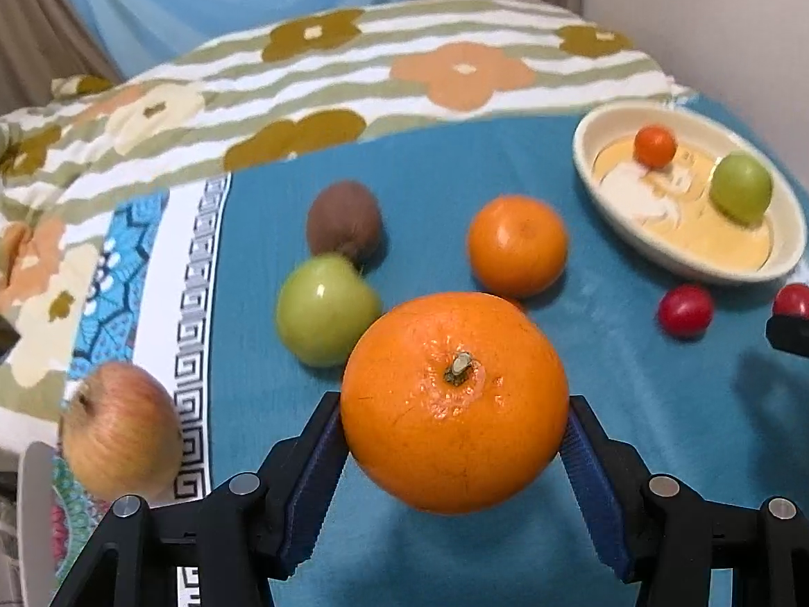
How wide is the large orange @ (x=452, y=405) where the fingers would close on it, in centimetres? 5.5cm
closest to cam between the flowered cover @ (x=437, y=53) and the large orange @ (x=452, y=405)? the large orange
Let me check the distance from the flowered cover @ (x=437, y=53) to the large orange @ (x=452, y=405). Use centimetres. 90.7cm
